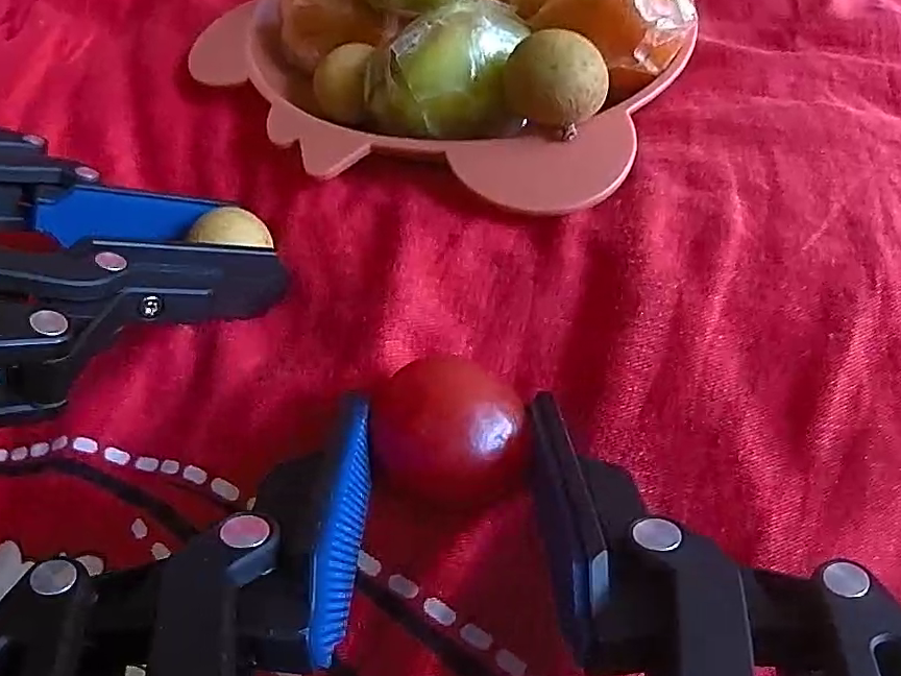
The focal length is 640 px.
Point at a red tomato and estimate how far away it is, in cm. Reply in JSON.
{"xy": [452, 429], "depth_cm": 10.8}
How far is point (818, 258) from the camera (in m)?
0.125
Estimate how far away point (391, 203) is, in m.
0.161
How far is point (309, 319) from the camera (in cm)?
14.9
